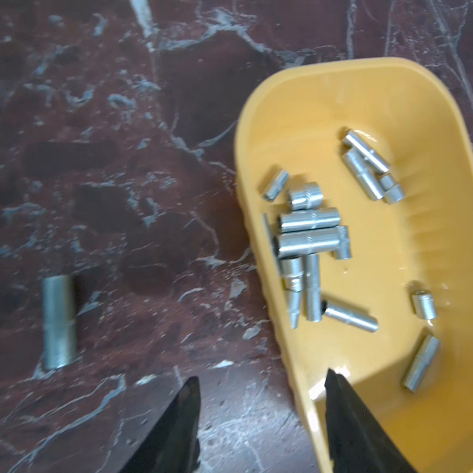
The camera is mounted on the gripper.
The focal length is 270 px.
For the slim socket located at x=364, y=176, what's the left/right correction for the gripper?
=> Right: 8.3 cm.
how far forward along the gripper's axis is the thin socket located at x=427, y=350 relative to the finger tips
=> Approx. 9.5 cm.
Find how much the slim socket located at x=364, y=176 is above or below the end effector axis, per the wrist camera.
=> Up: 3.0 cm.
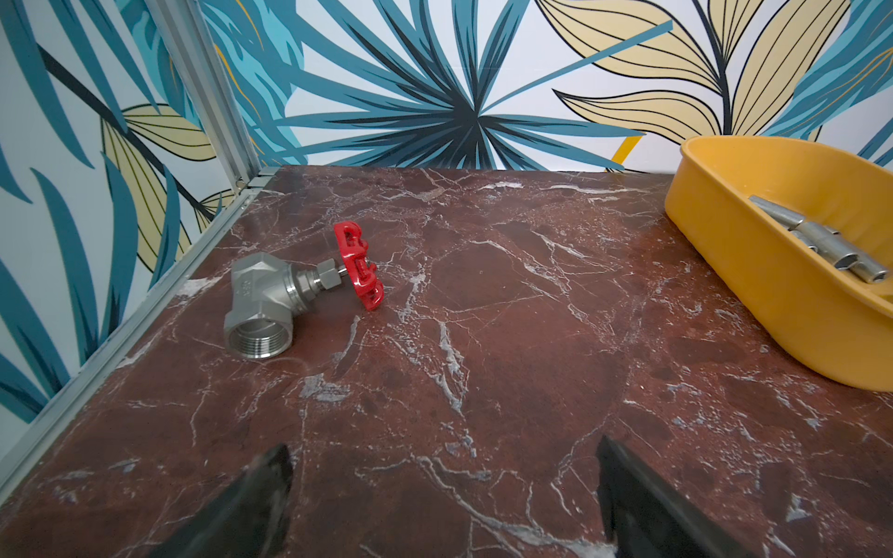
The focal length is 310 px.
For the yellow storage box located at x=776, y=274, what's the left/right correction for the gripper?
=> Right: 23.2 cm.
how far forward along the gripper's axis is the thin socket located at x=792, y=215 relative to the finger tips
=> Approx. 24.1 cm.
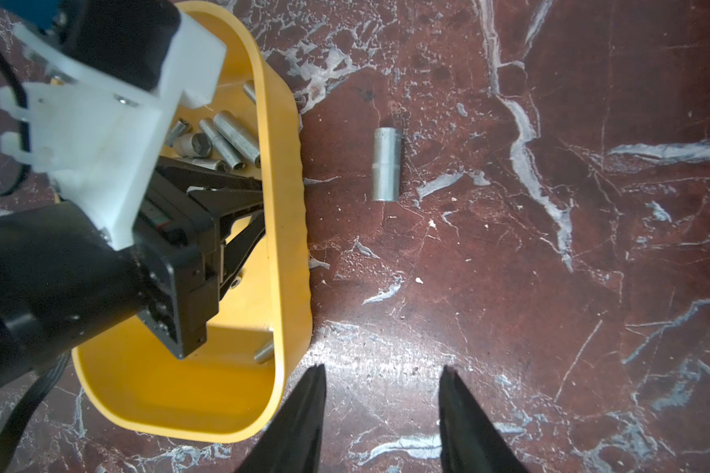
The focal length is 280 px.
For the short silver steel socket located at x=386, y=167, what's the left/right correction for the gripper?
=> Right: 0.3 cm.
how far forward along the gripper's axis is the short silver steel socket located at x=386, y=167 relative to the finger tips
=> Approx. 12.1 cm.
